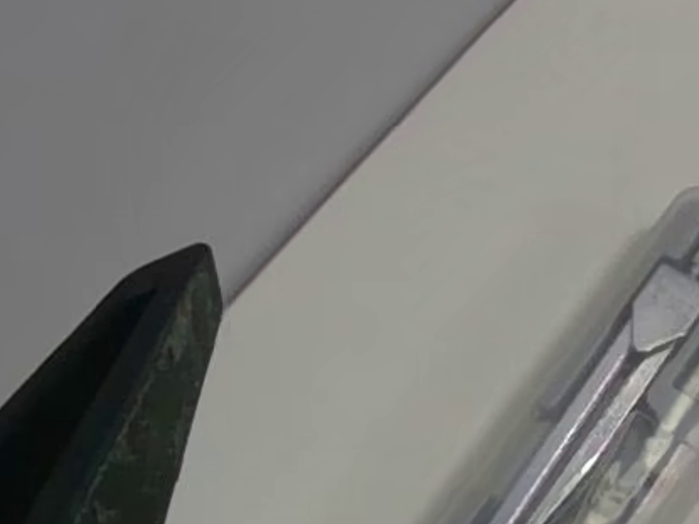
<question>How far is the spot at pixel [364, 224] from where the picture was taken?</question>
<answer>10.6 inches</answer>
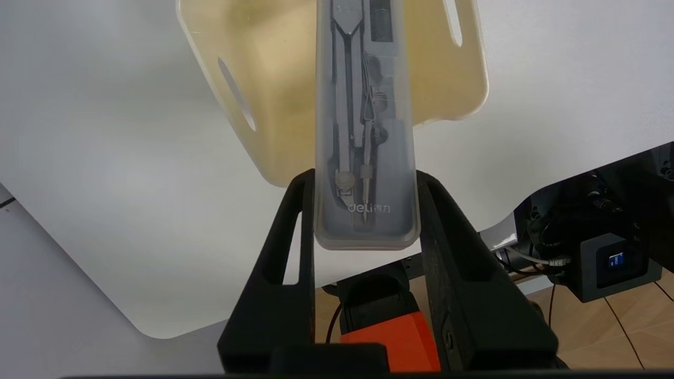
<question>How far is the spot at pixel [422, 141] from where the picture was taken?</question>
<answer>12.0 inches</answer>
